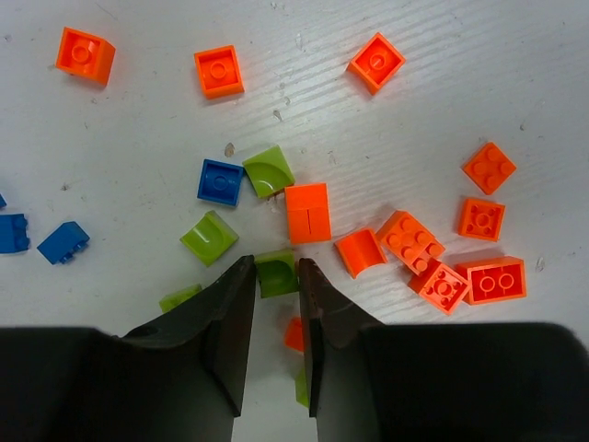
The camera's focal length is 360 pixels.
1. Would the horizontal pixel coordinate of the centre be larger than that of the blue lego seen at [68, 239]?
yes
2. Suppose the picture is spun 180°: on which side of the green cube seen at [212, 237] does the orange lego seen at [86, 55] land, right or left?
right
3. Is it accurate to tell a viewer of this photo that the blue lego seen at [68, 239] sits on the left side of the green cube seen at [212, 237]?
yes
